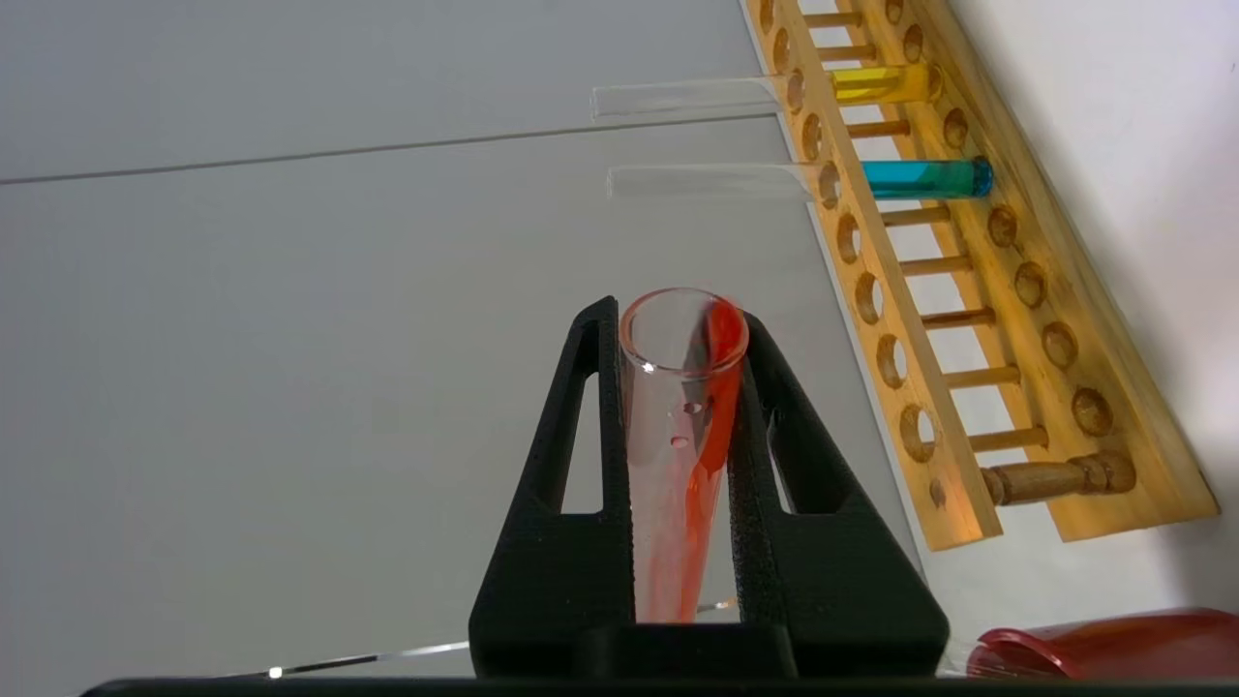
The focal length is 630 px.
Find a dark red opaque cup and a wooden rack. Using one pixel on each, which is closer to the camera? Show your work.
Dark red opaque cup: at (1176, 642), depth: about 17.8 cm
Wooden rack: at (1111, 470), depth: about 22.8 cm
Depths: 17.8 < 22.8
Closer to the camera: dark red opaque cup
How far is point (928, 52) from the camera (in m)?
0.315
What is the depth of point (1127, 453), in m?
0.229
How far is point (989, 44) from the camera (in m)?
0.291
